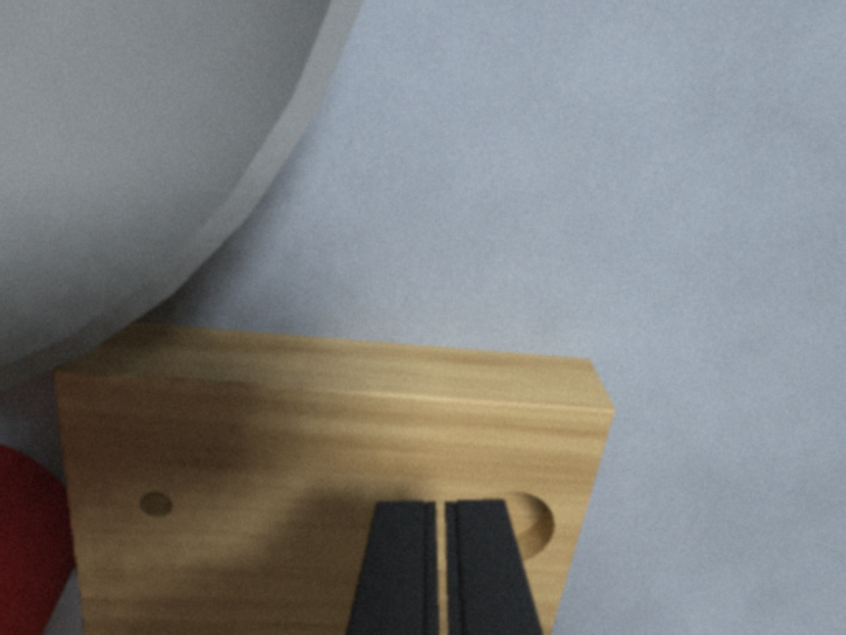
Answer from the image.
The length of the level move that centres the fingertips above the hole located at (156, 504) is 5 centimeters.
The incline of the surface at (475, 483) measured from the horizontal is 0°.
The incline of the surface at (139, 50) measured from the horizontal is 35°.
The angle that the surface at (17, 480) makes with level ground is 90°.
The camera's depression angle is 63°.
